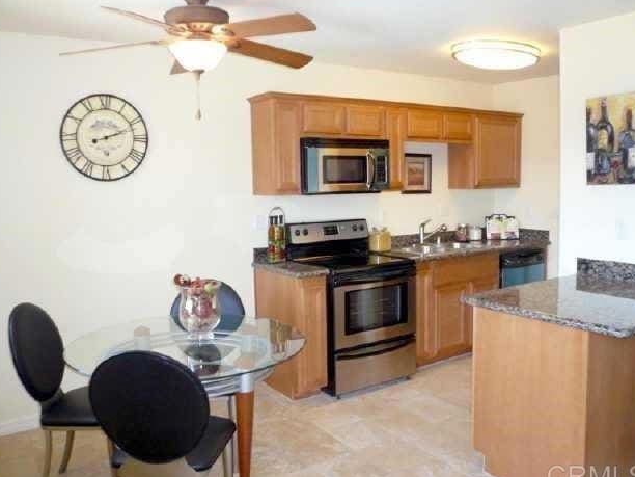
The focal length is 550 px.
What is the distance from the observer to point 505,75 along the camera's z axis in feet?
16.1

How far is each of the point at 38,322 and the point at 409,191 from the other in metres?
3.22

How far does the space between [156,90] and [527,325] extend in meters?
2.69

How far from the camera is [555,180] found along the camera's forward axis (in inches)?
197

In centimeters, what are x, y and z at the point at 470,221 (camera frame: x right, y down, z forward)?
(149, -16, 535)

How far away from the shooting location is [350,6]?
2.88 metres

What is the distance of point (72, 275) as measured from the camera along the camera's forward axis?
3.42 m

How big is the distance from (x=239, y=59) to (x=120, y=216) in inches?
54.6

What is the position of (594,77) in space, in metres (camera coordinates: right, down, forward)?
(1.58, -0.92, 3.15)

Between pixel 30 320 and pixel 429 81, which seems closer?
pixel 30 320

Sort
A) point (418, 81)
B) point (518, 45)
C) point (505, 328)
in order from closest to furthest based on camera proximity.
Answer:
point (505, 328)
point (518, 45)
point (418, 81)

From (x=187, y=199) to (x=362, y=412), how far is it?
6.03 feet

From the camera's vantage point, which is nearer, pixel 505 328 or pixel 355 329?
pixel 505 328

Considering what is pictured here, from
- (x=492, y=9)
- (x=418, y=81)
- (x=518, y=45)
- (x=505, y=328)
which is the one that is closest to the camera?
(x=505, y=328)

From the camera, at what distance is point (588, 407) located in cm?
224

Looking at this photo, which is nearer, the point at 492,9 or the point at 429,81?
the point at 492,9

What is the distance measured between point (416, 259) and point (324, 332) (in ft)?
3.01

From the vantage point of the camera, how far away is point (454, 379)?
4.08m

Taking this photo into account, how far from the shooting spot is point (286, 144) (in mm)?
3810

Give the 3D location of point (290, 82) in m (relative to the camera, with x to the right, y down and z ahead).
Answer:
(-0.21, -1.17, 4.14)

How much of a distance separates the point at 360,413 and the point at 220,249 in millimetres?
1476

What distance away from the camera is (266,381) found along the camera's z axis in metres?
4.05

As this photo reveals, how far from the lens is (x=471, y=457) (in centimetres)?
290
